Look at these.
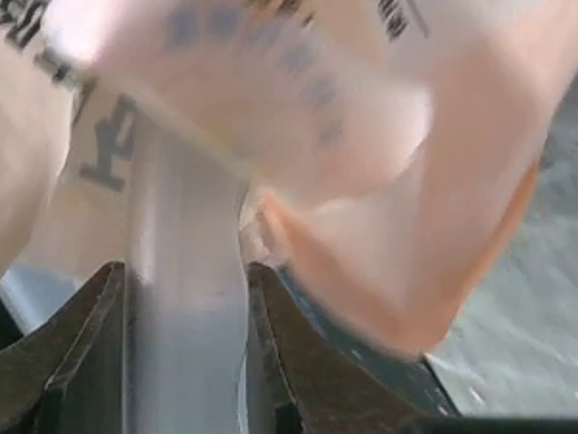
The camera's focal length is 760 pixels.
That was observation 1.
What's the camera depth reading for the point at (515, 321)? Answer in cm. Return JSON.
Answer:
{"answer_cm": 31.7}
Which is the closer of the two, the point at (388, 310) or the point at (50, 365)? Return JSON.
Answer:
{"answer": "point at (50, 365)"}
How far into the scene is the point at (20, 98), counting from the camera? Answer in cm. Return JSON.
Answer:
{"answer_cm": 12.2}
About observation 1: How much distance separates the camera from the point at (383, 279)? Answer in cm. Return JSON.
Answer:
{"answer_cm": 13.0}
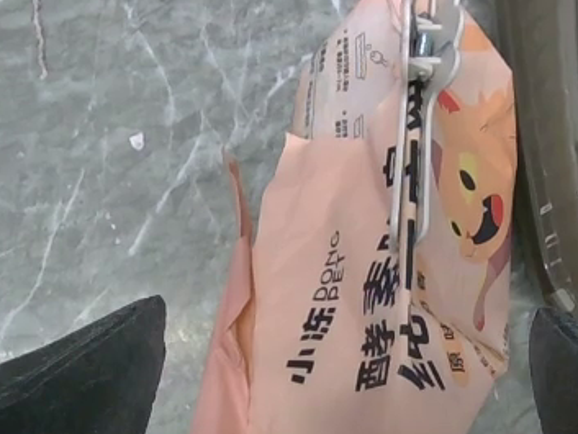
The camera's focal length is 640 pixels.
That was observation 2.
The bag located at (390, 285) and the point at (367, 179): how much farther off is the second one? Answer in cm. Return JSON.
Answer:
{"answer_cm": 5.1}
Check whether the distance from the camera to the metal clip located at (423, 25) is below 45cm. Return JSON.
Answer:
{"answer": true}
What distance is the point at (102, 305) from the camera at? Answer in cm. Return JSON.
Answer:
{"answer_cm": 37.1}
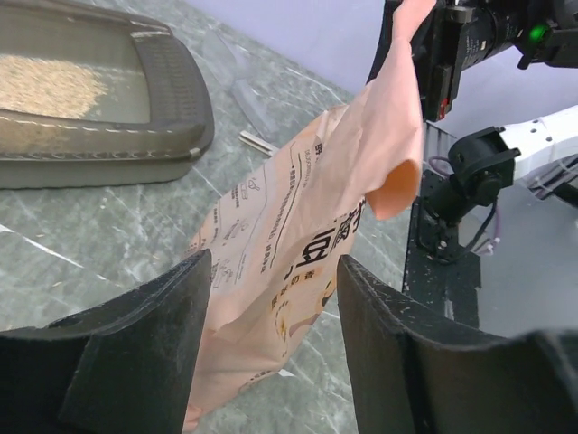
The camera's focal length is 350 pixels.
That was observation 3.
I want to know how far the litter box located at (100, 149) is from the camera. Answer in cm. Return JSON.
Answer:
{"answer_cm": 33.7}
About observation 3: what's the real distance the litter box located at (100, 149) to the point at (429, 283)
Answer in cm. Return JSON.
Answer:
{"answer_cm": 43.2}
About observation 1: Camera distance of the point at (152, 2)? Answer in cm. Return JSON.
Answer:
{"answer_cm": 9.8}
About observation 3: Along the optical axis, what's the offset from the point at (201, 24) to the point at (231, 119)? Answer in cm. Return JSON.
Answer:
{"answer_cm": -15.2}
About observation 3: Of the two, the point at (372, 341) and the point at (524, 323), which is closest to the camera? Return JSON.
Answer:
{"answer": "point at (372, 341)"}
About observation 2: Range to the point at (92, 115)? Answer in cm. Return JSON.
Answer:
{"answer_cm": 39.9}
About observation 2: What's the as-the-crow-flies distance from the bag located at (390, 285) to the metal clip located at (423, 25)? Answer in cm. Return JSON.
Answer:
{"answer_cm": 10.1}
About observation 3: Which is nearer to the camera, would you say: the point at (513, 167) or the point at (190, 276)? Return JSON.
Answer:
{"answer": "point at (190, 276)"}
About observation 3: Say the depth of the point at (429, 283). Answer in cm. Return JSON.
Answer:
{"answer_cm": 48.4}
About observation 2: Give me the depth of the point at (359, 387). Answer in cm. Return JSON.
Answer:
{"answer_cm": 21.5}
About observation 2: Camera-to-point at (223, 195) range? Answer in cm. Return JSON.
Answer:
{"answer_cm": 39.2}
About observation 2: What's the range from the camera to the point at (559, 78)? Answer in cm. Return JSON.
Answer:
{"answer_cm": 33.6}
